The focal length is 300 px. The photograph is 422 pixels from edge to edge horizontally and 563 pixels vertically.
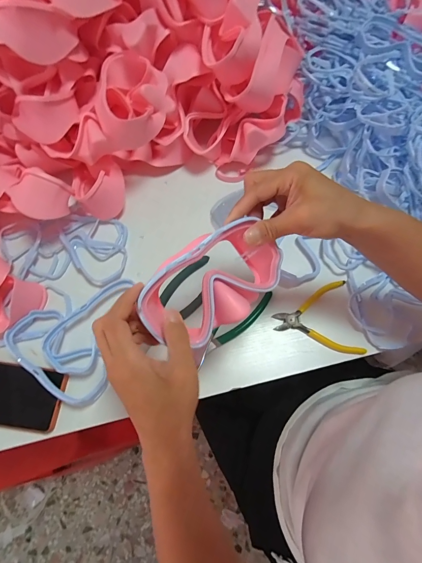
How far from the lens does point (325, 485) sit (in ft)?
0.912

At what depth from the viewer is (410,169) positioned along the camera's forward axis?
450mm

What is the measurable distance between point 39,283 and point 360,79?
1.875ft

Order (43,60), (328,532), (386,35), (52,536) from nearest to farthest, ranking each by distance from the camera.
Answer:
(328,532) < (43,60) < (386,35) < (52,536)

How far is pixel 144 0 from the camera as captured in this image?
41.9cm

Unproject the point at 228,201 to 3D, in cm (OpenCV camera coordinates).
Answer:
(2.9, -12.9, 48.7)

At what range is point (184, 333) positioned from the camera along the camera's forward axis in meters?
0.256

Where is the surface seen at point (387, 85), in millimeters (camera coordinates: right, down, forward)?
(277, -307, 478)

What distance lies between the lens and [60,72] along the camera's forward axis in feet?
1.411

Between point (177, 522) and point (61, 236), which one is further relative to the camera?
point (61, 236)

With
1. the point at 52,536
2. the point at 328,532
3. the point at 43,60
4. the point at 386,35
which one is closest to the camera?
the point at 328,532

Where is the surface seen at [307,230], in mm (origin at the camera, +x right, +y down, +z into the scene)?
(88, -47, 276)

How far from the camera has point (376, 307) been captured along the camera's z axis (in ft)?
1.441

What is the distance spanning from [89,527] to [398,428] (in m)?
1.164

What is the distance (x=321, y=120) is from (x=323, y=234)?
0.335 m

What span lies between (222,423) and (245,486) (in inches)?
4.25

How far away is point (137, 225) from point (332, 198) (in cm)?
31.5

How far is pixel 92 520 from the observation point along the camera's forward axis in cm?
101.7

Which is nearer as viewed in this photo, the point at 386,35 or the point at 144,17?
the point at 144,17

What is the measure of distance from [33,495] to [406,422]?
1234 mm

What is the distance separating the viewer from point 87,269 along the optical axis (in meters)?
0.458

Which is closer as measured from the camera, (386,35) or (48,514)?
(386,35)

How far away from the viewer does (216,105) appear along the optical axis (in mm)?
488
